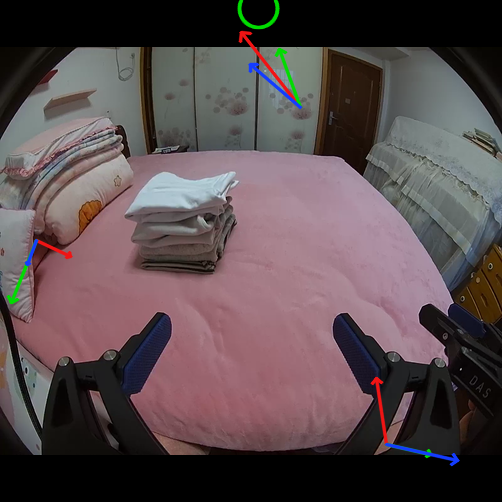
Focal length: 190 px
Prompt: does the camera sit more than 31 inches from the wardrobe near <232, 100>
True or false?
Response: True.

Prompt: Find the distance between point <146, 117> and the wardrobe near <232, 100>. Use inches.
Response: 44.1

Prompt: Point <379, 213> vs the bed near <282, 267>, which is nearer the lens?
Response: bed near <282, 267>

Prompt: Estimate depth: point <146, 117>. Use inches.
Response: 66.4

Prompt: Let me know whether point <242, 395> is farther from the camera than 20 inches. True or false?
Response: False.

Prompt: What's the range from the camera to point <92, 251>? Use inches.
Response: 20.7

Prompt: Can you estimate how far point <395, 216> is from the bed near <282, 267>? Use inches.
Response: 27.2

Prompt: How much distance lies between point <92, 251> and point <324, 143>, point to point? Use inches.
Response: 116.3

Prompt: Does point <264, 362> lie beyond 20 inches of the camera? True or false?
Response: False.

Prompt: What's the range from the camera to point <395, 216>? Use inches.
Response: 27.9

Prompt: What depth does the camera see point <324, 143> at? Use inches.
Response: 90.8

